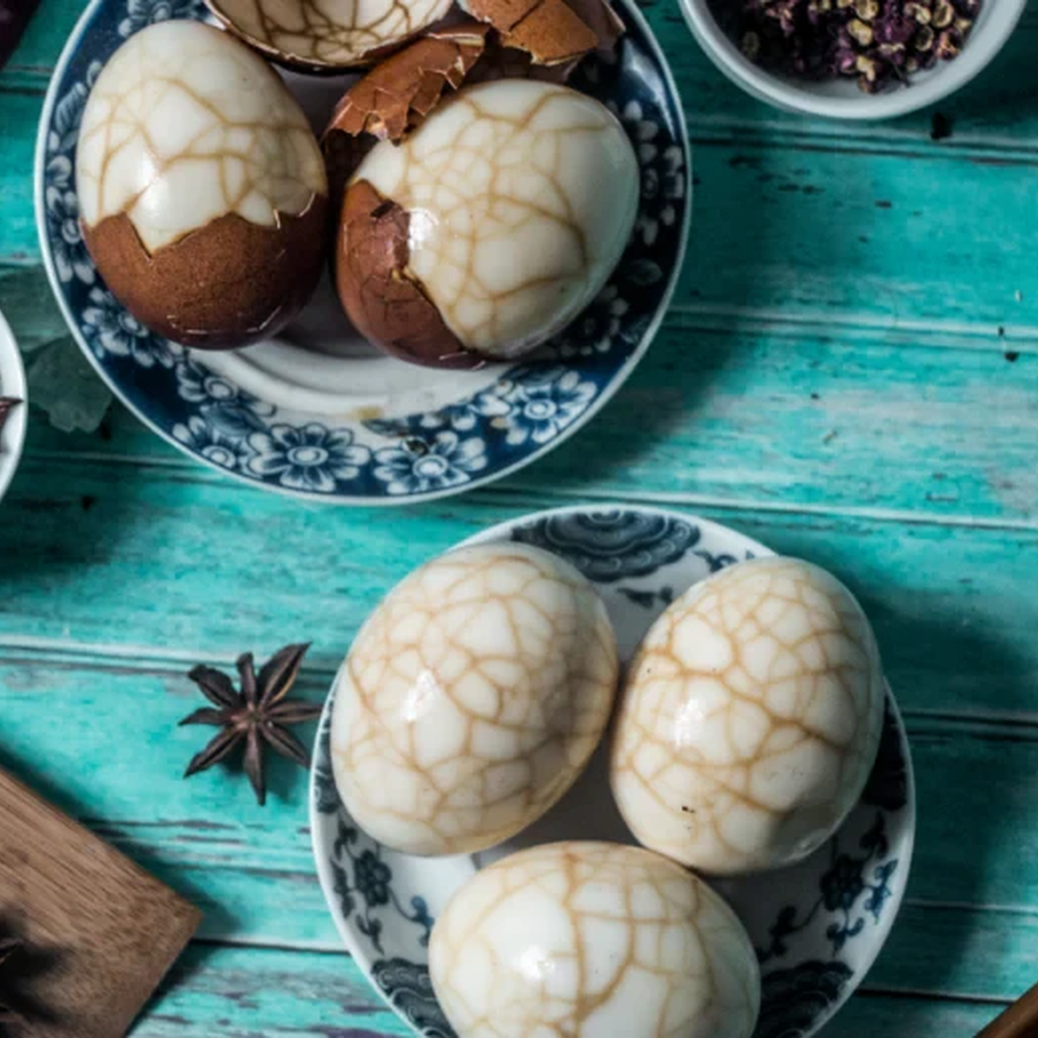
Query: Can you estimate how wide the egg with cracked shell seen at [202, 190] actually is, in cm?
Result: 4.0 centimeters
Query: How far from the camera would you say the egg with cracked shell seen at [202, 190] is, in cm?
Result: 38.0 centimeters
